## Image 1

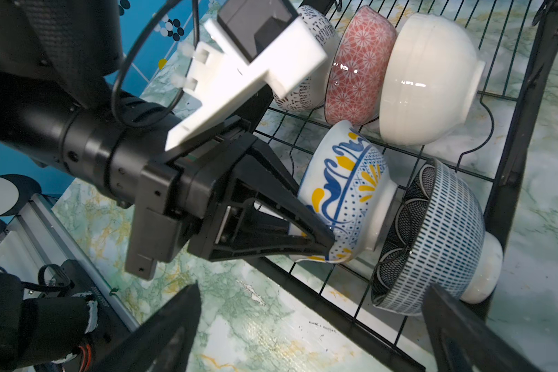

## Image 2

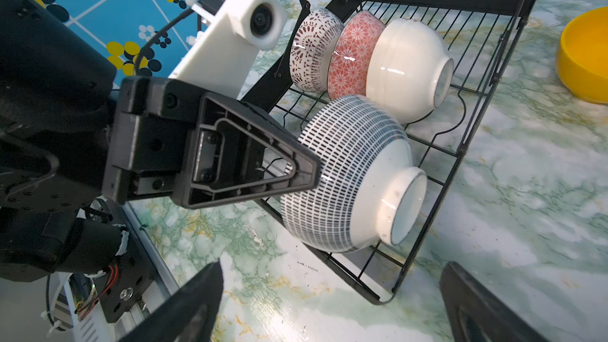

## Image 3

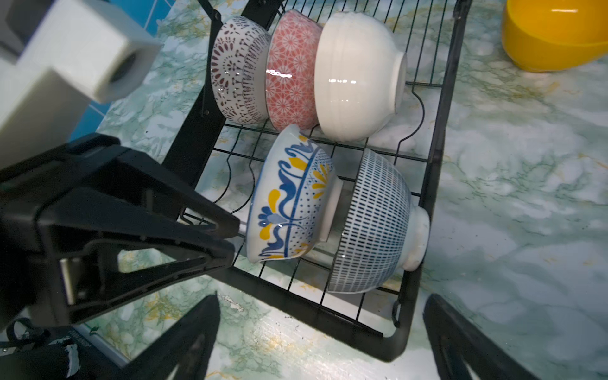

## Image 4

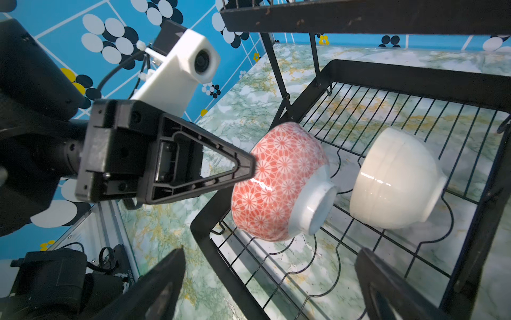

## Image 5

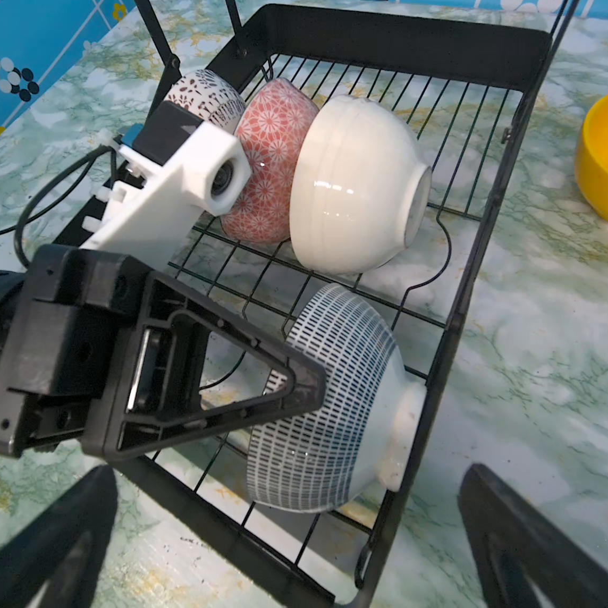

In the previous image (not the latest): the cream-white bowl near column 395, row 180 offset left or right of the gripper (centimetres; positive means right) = +12.4
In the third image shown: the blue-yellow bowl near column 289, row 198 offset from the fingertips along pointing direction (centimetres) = 6.6
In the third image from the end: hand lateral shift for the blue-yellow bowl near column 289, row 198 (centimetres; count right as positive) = -1.9
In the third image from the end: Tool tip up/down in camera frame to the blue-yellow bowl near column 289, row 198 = up
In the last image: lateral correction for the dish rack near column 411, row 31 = right
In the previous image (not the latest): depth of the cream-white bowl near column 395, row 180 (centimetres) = 17.3
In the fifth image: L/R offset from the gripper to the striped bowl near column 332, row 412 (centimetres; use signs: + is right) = +2.2
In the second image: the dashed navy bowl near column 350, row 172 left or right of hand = right
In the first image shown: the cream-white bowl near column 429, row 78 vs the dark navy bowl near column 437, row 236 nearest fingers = dark navy bowl
